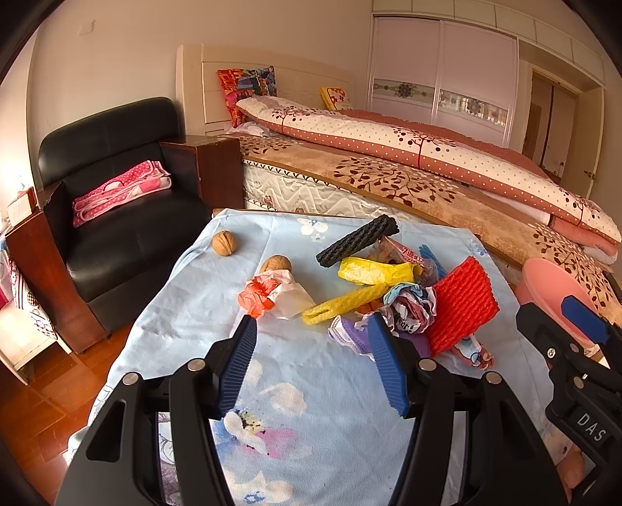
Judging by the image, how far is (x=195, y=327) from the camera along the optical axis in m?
0.217

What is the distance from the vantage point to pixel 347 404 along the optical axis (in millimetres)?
167

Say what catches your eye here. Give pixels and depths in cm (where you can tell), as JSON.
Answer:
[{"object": "orange-white bag", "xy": [272, 294], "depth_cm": 21.5}, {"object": "blue flowered tablecloth", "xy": [187, 311], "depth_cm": 23.2}, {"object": "crumpled printed paper", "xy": [408, 307], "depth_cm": 19.5}, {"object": "red foam net", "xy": [463, 305]}, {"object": "yellow foam net", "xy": [344, 303]}, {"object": "bed", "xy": [389, 171], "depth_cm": 65.9}]

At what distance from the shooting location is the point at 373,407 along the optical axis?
0.164 meters

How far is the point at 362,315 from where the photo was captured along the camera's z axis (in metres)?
0.220

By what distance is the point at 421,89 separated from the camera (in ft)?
6.600

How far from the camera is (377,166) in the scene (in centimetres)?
70.0

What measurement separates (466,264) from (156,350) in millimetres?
303

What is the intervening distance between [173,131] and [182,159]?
42.1 centimetres

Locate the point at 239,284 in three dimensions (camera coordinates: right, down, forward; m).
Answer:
(-0.086, 0.033, 0.275)

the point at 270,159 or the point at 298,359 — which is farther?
the point at 270,159

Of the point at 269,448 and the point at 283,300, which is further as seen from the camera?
the point at 283,300

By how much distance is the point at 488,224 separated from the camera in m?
0.456

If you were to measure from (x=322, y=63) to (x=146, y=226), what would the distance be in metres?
1.961

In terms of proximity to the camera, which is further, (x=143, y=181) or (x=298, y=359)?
(x=143, y=181)

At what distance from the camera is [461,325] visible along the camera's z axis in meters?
0.178

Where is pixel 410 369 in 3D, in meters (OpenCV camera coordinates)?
(0.035, 0.040, 0.073)
